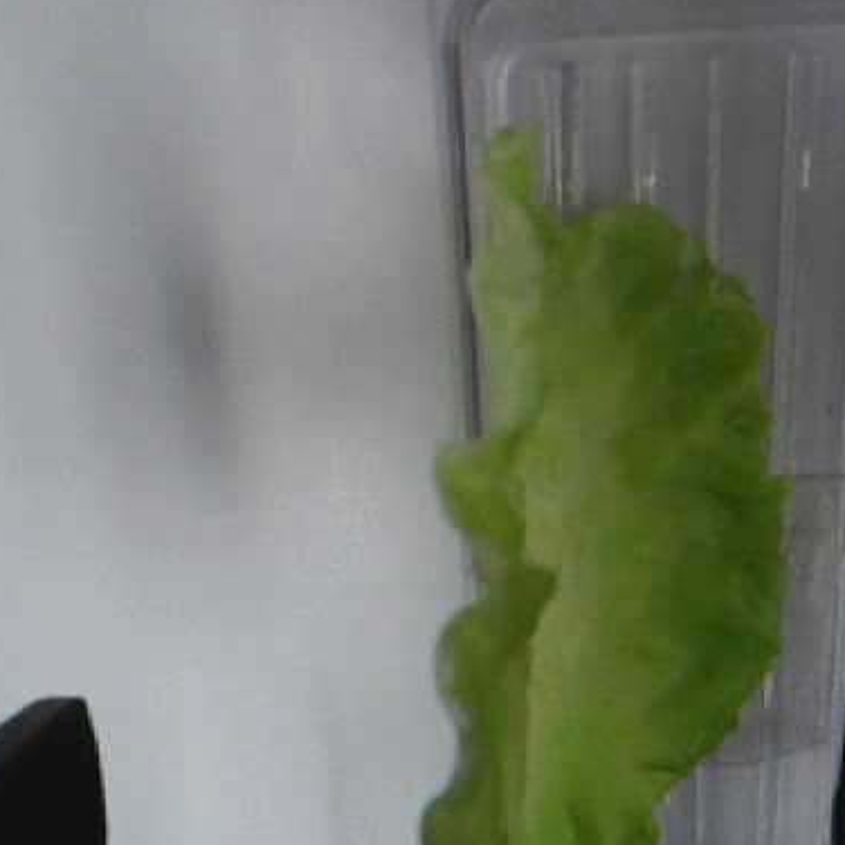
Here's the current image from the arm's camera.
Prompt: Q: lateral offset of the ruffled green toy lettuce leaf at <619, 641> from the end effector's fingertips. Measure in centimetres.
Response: 2.4 cm to the right

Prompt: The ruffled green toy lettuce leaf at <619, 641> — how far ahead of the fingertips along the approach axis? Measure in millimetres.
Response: 45 mm

